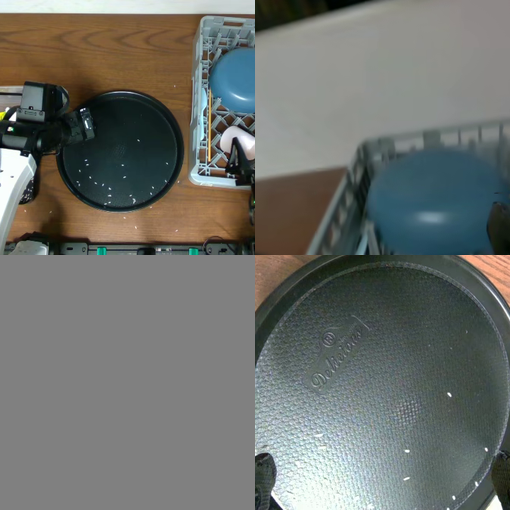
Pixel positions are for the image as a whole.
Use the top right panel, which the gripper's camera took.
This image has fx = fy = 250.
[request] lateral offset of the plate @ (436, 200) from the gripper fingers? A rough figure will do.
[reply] right by 8 cm
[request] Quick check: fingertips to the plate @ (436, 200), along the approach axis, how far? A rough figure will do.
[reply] 15 cm
